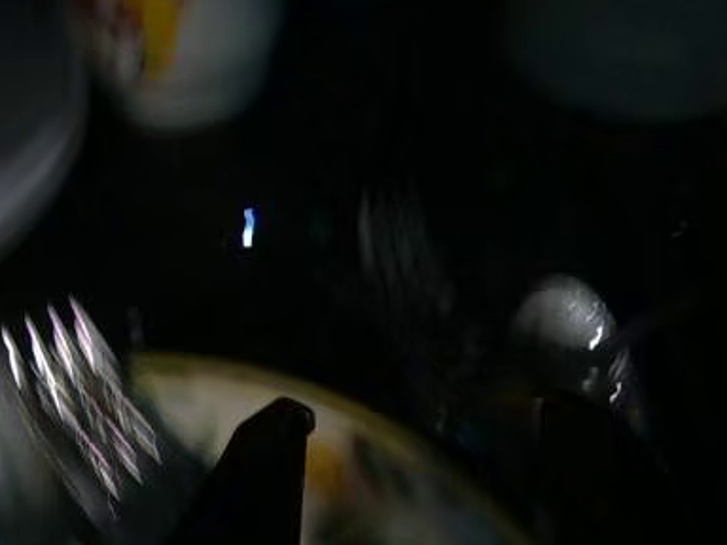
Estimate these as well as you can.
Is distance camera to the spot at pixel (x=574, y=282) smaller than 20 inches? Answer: yes
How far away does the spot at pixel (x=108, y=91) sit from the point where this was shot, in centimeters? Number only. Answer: 26.0
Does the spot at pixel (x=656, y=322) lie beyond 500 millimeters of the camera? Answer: no
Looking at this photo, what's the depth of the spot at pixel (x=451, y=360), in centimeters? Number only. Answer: 19.0
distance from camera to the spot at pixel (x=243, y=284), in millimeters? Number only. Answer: 212
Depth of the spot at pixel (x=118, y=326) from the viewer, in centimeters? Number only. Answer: 19.9
